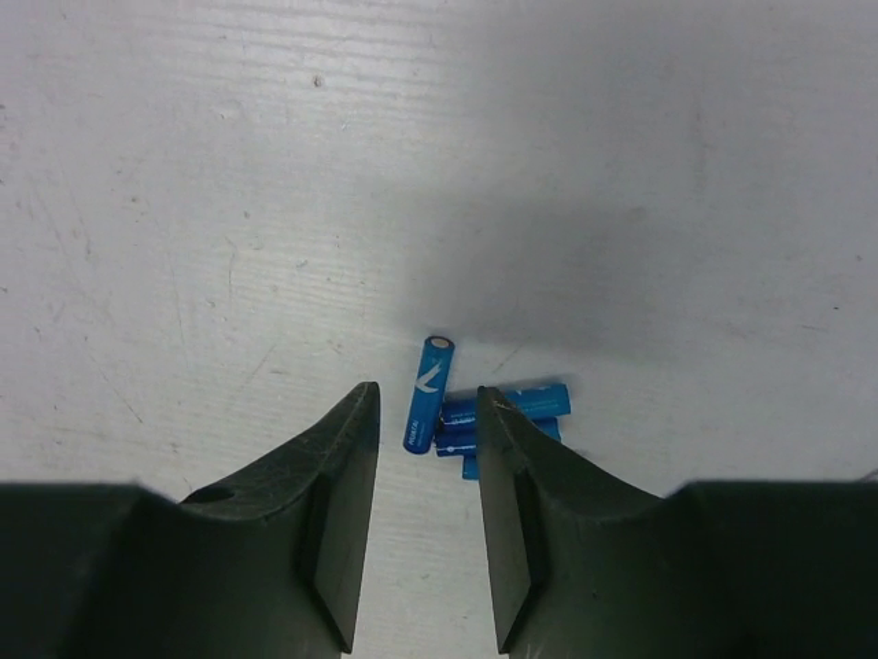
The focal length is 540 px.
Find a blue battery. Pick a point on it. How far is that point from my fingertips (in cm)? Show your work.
Where the fingertips would meet: pixel (425, 396), depth ~ 14.9 cm
Blue battery: pixel (428, 394), depth ~ 17.9 cm
Ahead = object depth - fingertip depth = 17.9 - 14.9 = 3.0 cm
Right of the fingertips ~ 0.0 cm
Down from the fingertips ~ 0.3 cm
Distance = sqrt(ahead**2 + right**2 + down**2) = sqrt(3.0**2 + 0.0**2 + 0.3**2) = 3.0 cm
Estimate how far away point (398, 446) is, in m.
0.200
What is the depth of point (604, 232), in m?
0.161
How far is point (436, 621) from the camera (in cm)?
23.8
